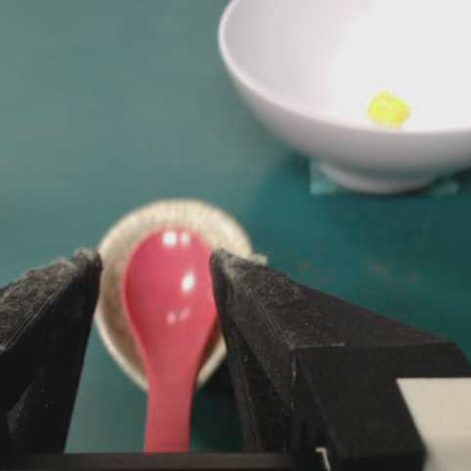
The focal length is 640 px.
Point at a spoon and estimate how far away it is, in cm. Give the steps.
Pixel: (166, 287)
Edges: (137, 343), (210, 336)
Apparent size = sqrt((210 - 137)**2 + (343 - 336)**2) = 73 px
Actual size ~ 2.6 cm
Distance from the camera = focal length * actual size / apparent size = 640 * 2.6 / 73 = 22.8 cm
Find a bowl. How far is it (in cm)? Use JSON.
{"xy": [310, 63], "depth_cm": 32.8}
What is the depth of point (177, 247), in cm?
25.4
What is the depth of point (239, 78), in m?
0.250
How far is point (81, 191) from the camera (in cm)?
32.0
